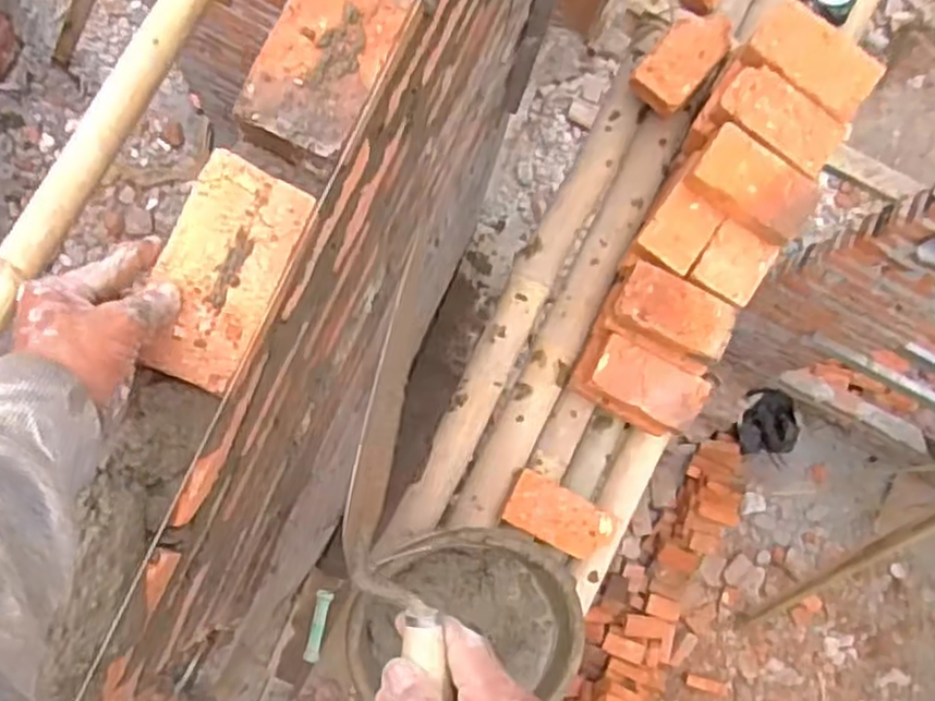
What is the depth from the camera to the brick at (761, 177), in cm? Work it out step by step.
Edge pixels: (699, 151), (804, 224)
True size across the view ≈ 16.5 cm
Size in pixels = √((804 - 699)² + (224 - 151)²) = 128 px
Focal length ≈ 780 px
Depth = focal length · true size / size in pixels = 780 · 16.5 / 128 = 100.5 cm
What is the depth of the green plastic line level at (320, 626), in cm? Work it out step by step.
Edge pixels: (326, 590), (308, 663)
True size across the view ≈ 8.6 cm
Size in pixels = √((326 - 308)² + (663 - 590)²) = 75 px
Depth = focal length · true size / size in pixels = 780 · 8.6 / 75 = 89.4 cm
